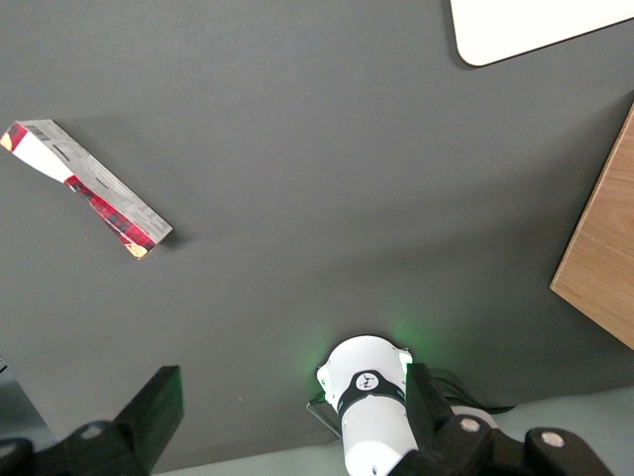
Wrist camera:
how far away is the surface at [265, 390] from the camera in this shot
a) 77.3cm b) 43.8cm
a)
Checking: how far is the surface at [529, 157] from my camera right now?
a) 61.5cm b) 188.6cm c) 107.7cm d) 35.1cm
a)
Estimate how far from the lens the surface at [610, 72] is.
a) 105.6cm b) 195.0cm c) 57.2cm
c)
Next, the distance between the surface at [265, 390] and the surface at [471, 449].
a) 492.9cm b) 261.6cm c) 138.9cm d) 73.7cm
d)
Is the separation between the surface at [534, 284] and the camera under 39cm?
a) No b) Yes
a)
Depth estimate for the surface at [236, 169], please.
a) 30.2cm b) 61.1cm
b)
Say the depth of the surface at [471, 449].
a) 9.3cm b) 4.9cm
a)
